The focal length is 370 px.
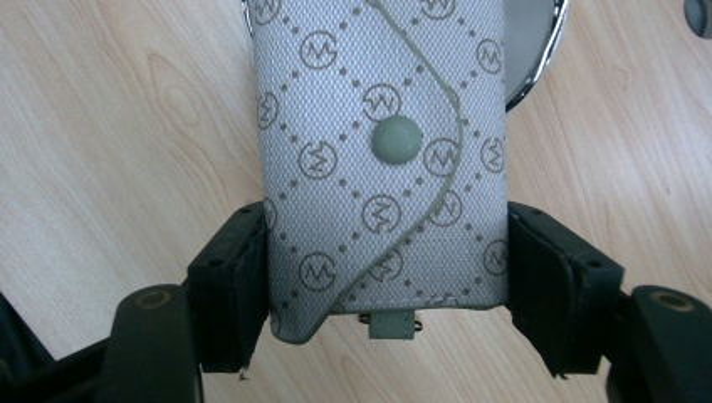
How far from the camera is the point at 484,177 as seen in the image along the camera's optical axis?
8.1cm

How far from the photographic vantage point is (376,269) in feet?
0.26

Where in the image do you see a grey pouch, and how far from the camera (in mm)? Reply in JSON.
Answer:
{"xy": [382, 193], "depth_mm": 79}

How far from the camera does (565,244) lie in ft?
0.24

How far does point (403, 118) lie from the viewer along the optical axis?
77mm

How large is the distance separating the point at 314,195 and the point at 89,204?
0.599ft

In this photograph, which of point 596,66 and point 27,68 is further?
point 596,66

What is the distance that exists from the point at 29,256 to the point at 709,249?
1.580 ft

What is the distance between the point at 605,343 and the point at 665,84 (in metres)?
0.31

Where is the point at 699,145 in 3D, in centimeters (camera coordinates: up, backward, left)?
(4.5, -29.2, -27.7)

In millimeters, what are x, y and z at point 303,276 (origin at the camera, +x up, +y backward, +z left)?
(-17, -81, 12)

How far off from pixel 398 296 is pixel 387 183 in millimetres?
25

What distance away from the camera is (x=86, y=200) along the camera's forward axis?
0.20 metres

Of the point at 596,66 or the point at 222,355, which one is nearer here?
the point at 222,355

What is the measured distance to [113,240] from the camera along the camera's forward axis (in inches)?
7.99

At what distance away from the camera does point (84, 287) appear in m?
0.20

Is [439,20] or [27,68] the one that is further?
[27,68]

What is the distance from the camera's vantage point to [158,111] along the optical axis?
20.4 centimetres
